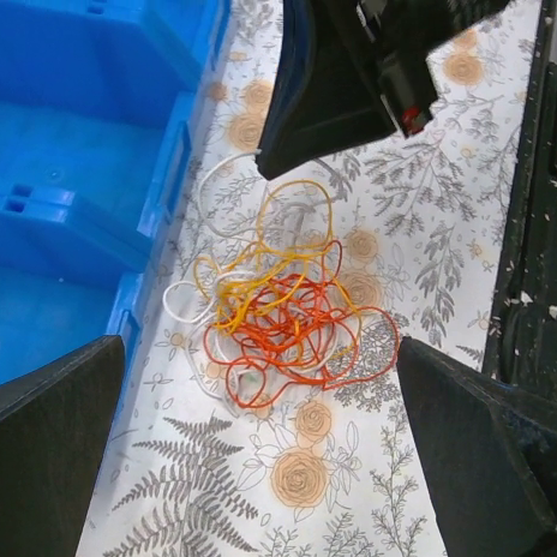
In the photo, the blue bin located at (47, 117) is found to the left of the gripper.
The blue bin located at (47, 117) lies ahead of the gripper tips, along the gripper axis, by 0.301 metres.
